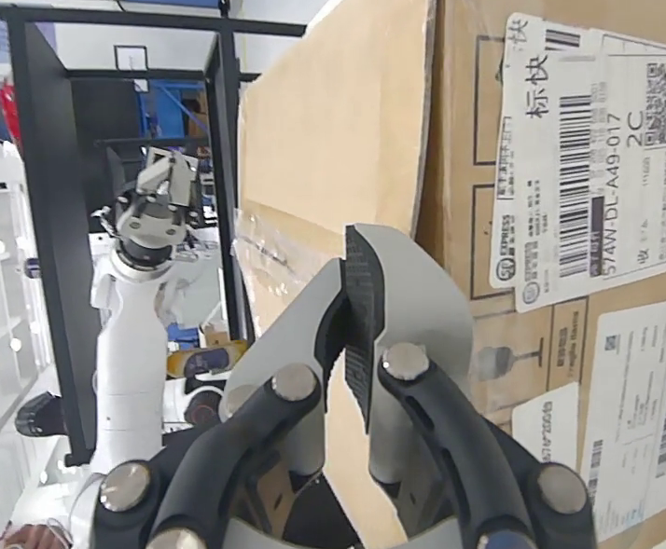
Query: Estimate how far from the lens the spot at (583, 437) is. (Unit: meters) Use a full sentence.
Result: As far as I can tell, the spot at (583, 437) is 0.167 meters from the camera.
Query: How much distance separates the camera from the spot at (646, 445)? (Unit: meters) Use a full sentence.
Result: The depth at the spot at (646, 445) is 0.186 meters.
Query: Calculate the distance from the spot at (468, 522) to the spot at (464, 72). (Unit: meters) Use a full sentence.
Result: Measured point to point, the spot at (468, 522) and the spot at (464, 72) are 0.099 meters apart.
Query: The spot at (468, 522) and the spot at (633, 307): which is further from the camera? Use a full sentence.
Result: Between the spot at (468, 522) and the spot at (633, 307), the one lying at greater depth is the spot at (633, 307).
